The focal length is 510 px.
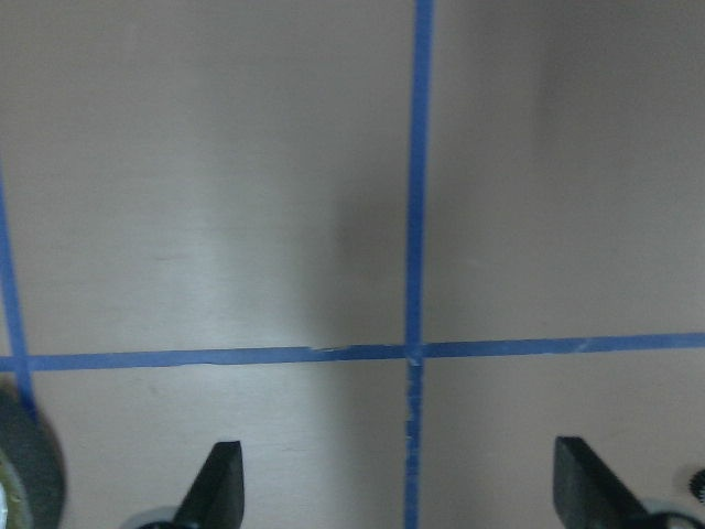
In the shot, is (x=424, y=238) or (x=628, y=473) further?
(x=628, y=473)

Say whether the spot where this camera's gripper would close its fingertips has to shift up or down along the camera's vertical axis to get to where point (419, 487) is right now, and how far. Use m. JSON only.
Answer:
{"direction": "down", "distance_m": 0.088}

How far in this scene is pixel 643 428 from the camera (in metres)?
0.329

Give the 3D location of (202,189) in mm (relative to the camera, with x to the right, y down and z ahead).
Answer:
(-87, -44, 291)

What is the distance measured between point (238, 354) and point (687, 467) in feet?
0.993

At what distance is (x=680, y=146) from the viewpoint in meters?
0.291

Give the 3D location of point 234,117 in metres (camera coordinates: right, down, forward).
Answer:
(-0.067, -0.083, 0.283)

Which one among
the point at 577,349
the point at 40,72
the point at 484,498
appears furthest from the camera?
the point at 484,498

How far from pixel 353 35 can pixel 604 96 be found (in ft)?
0.470

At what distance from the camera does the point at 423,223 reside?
0.298m

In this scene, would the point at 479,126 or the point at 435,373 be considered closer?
the point at 479,126

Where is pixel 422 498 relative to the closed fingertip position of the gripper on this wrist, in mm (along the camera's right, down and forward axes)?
(32, 96, 177)

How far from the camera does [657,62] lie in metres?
0.281

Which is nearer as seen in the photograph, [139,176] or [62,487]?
[139,176]

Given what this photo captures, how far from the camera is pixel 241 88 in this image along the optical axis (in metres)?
0.280

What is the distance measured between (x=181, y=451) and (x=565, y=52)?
33.0 cm

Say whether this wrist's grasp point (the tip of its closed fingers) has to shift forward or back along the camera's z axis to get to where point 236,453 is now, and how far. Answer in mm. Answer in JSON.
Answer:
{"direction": "back", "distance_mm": 22}

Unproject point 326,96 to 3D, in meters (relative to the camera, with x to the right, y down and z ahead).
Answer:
(-0.016, -0.094, 0.282)

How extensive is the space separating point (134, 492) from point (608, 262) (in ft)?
1.086

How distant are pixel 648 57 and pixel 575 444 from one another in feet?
0.788

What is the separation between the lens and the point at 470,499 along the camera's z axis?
1.108 feet

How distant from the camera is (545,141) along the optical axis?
0.289 metres

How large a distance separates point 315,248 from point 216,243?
58mm

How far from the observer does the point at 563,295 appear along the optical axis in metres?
0.309

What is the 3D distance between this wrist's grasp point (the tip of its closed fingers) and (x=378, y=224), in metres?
0.160

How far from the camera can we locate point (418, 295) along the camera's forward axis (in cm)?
30.7

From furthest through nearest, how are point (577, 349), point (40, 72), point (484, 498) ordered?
point (484, 498), point (577, 349), point (40, 72)
